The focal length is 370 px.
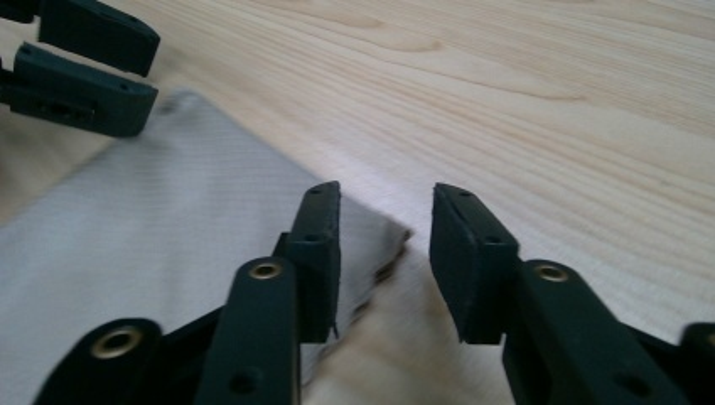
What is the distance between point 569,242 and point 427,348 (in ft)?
0.19

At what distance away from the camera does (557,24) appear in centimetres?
16.7

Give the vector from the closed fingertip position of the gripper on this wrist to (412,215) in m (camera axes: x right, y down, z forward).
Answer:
(0.010, -0.002, 0.016)

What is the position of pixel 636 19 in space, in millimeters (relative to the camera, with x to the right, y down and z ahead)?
(125, -82, 163)

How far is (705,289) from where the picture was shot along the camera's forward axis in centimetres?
10.6

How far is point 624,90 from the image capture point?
5.68 inches

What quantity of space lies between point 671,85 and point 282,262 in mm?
166

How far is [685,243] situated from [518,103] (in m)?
0.07

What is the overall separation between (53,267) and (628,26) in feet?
0.84

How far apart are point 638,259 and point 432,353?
0.231 ft

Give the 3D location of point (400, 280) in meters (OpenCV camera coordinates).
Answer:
(0.014, 0.025, 0.117)

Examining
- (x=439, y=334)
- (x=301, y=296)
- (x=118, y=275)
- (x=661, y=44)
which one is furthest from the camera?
(x=661, y=44)

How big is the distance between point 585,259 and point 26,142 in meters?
0.23

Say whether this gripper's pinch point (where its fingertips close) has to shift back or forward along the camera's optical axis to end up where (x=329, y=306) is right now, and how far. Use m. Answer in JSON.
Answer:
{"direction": "back", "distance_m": 0.040}

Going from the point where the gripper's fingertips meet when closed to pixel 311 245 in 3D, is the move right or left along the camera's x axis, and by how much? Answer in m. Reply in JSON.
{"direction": "left", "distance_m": 0.018}

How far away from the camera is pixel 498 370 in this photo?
10.2cm

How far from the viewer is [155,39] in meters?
0.16

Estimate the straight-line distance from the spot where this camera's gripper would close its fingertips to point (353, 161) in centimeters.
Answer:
3.9

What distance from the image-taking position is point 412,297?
0.12 metres

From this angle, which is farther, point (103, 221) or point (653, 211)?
point (103, 221)

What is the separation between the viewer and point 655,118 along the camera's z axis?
13.6 cm

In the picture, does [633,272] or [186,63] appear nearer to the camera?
[633,272]

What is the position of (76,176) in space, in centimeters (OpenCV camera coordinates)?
(-11.9, -1.1, 15.5)

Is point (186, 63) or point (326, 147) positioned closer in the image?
point (326, 147)

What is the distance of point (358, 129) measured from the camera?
5.89 inches

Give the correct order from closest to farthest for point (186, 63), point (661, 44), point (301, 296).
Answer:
point (301, 296)
point (661, 44)
point (186, 63)

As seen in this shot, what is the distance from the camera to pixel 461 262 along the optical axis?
0.08m
